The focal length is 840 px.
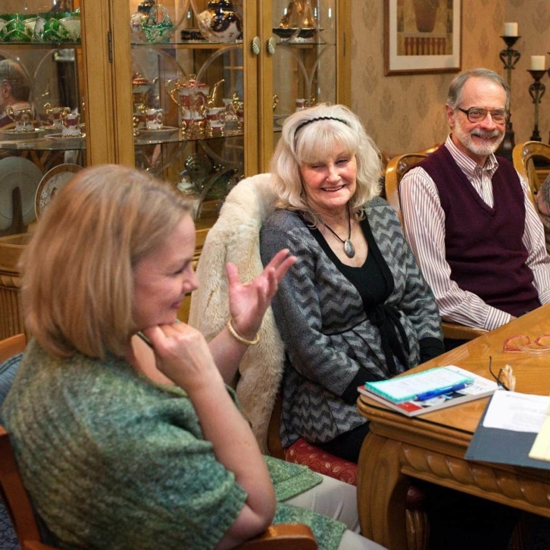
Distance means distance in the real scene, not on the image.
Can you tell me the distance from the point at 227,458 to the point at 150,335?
0.21 meters

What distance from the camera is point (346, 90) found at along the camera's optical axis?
3.72 metres

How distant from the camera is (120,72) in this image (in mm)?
2707

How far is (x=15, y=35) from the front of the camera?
2.65 metres

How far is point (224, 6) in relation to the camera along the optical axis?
10.3 feet

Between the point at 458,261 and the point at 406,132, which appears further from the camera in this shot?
the point at 406,132

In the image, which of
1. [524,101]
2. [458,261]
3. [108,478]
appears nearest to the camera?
[108,478]

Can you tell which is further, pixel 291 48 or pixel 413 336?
pixel 291 48

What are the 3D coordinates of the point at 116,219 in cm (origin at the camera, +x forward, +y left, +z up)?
(115, 22, 8)

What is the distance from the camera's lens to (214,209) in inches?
125

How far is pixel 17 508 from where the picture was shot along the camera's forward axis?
118cm

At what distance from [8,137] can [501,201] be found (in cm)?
159

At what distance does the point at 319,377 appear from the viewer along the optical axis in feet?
6.59

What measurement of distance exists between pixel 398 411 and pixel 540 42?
4.23 metres

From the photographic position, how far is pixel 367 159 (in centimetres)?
228

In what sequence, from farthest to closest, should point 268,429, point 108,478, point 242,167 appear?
point 242,167, point 268,429, point 108,478

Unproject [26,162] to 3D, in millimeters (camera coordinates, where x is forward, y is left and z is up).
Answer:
(2736, 810, 366)

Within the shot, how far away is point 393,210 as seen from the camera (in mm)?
2354

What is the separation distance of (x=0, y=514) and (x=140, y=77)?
4.85 feet

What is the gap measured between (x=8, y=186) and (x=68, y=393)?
70.1 inches

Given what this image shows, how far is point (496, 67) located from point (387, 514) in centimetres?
430

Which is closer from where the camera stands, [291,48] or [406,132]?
[291,48]

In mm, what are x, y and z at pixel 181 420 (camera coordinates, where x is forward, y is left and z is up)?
(1168, 129, -202)
